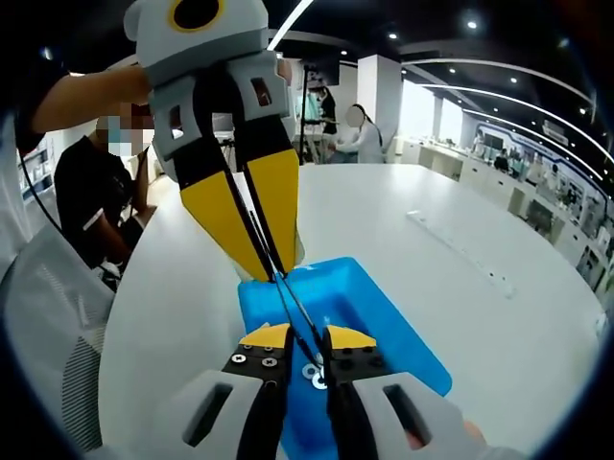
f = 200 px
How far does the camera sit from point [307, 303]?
approx. 21.4 cm
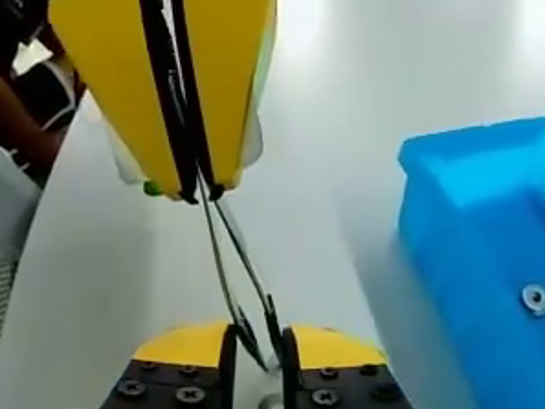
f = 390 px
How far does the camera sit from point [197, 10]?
approx. 6.5 cm
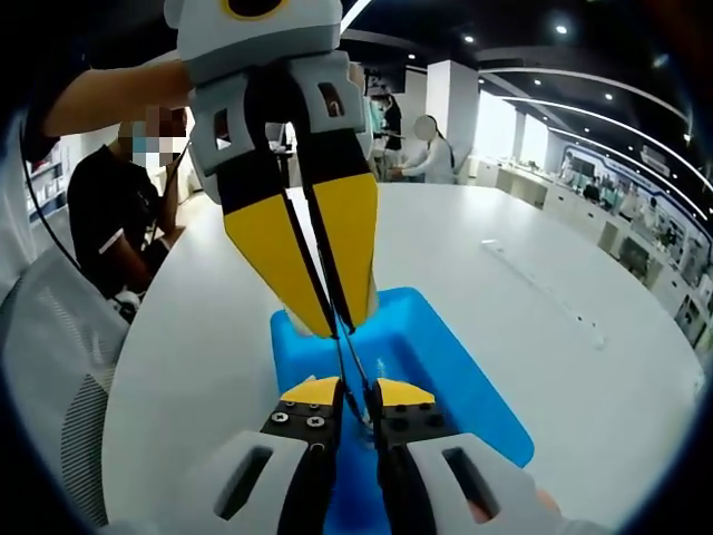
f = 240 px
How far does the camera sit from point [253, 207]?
approx. 6.5 cm
